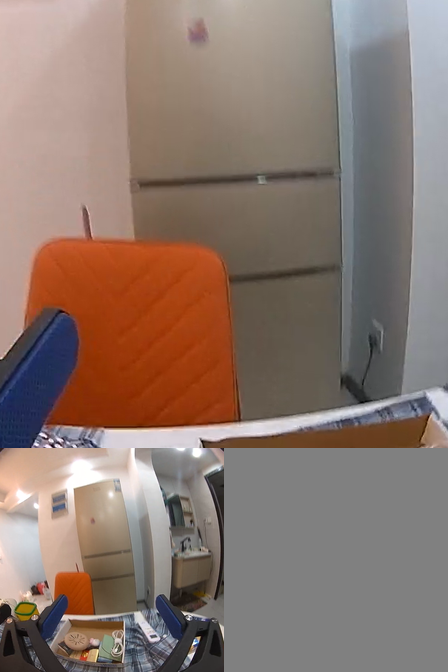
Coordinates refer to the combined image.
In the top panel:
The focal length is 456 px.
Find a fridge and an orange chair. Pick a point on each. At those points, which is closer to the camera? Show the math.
Fridge: at (231, 146), depth: about 109.2 cm
Orange chair: at (138, 331), depth: about 65.6 cm
Comparison: 65.6 < 109.2
Answer: orange chair
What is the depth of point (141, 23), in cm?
102.2
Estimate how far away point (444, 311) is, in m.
1.345
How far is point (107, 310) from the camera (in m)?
0.666
